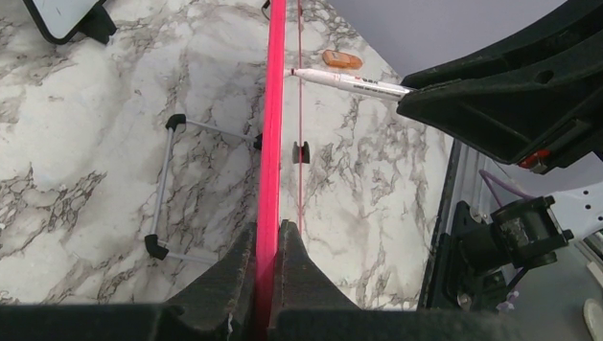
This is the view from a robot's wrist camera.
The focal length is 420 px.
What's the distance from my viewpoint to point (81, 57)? 403 millimetres
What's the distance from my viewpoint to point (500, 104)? 241 millimetres
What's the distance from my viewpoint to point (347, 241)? 505 millimetres
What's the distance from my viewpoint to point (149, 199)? 377 millimetres
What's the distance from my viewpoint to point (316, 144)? 556 millimetres
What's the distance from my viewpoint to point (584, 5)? 219 millimetres
